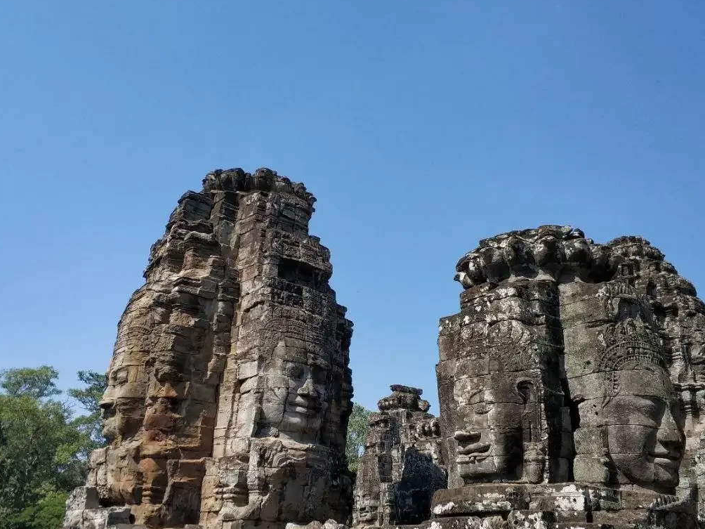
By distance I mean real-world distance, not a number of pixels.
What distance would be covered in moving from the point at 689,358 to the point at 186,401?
13.3 meters

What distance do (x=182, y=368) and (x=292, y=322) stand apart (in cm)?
234

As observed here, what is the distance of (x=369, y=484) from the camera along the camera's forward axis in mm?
18244

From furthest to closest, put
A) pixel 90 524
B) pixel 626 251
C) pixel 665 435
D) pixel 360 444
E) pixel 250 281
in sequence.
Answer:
pixel 360 444
pixel 626 251
pixel 250 281
pixel 90 524
pixel 665 435

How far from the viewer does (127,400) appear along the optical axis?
12149 millimetres

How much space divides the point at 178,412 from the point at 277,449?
8.14 feet

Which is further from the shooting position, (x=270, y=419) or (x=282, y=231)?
(x=282, y=231)

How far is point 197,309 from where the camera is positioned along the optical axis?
501 inches

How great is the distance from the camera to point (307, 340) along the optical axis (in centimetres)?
1155

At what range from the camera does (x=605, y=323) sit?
6.26 metres

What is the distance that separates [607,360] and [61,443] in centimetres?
3399

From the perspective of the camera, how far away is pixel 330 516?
1110 cm

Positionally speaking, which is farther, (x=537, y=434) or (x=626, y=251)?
(x=626, y=251)

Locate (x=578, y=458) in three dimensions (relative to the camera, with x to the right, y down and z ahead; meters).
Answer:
(2.07, 1.78, 5.92)

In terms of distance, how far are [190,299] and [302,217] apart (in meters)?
3.02

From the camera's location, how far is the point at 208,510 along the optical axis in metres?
11.2

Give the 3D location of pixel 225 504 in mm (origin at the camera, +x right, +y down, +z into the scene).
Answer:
(-2060, 3881, 10511)

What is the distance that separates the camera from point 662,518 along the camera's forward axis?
5.33 meters

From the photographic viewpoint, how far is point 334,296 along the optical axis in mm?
13494

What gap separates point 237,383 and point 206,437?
1.15 metres

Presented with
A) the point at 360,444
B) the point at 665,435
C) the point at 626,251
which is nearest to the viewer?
the point at 665,435

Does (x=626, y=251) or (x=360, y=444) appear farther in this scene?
(x=360, y=444)

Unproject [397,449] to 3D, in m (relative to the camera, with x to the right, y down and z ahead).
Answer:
(1.40, 5.76, 20.16)
